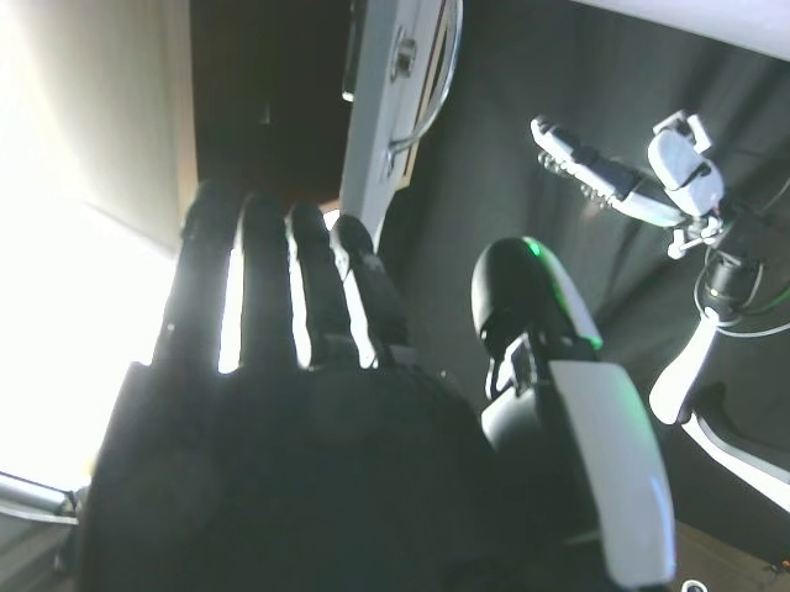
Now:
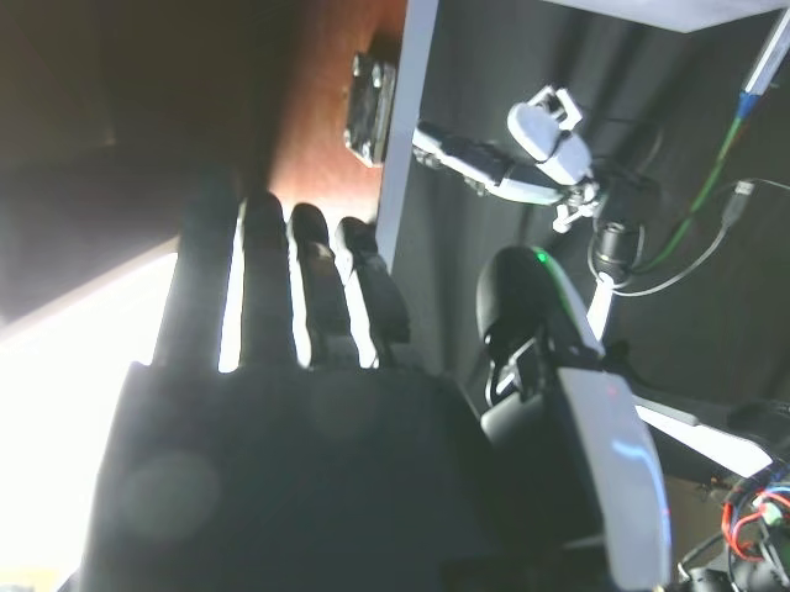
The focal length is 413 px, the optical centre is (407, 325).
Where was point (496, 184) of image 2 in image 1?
[621, 198]
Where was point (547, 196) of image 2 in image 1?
[667, 217]
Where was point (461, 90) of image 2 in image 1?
[581, 107]
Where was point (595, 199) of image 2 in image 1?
[723, 223]
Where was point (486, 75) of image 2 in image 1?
[611, 95]
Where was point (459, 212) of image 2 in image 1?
[557, 228]
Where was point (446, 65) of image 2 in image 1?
[570, 81]
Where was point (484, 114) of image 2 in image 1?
[601, 133]
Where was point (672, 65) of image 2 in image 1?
out of view
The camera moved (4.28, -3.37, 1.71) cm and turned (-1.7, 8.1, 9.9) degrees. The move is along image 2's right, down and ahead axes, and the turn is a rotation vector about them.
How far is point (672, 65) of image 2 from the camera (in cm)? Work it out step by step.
Same point in image 1: out of view, so can't triangulate
Estimated depth ≈ 70.0 cm
